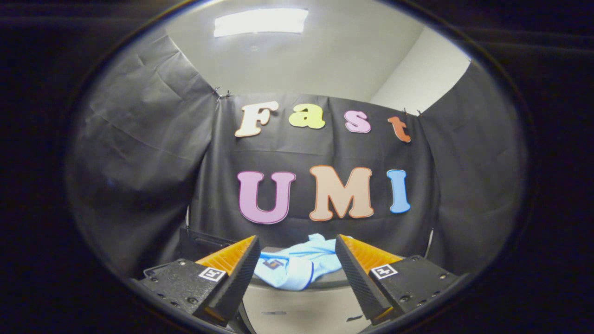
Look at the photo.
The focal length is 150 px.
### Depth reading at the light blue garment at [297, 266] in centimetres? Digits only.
21.3

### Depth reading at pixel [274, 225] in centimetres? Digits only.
68.1

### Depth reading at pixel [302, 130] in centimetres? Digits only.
87.0

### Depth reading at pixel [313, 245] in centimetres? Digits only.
34.3

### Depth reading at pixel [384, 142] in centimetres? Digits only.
85.8

